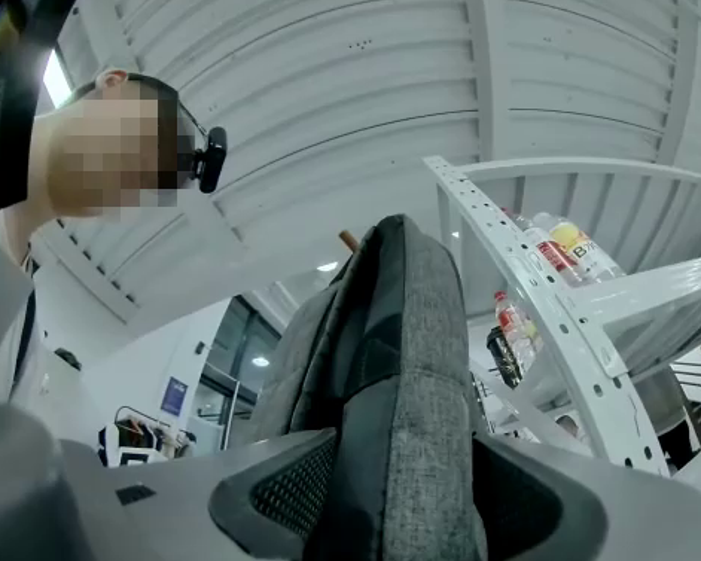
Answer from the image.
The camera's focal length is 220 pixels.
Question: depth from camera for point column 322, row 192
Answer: From the look of it, point column 322, row 192 is 148 cm from the camera.

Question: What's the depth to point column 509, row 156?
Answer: From where the picture was taken, point column 509, row 156 is about 120 cm away.

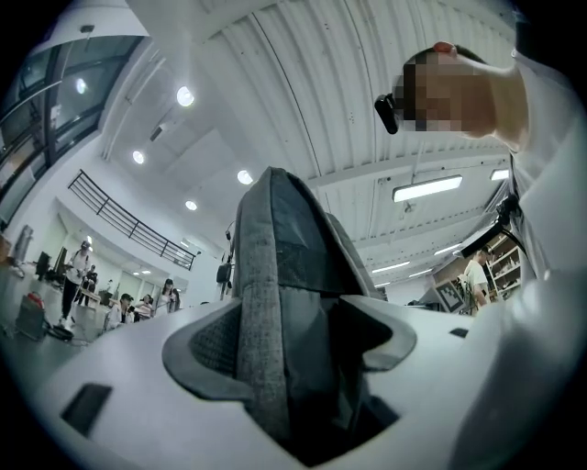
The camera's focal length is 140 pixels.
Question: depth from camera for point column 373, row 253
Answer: From the look of it, point column 373, row 253 is 329 cm from the camera.

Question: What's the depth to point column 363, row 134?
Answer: From where the picture was taken, point column 363, row 134 is about 117 cm away.

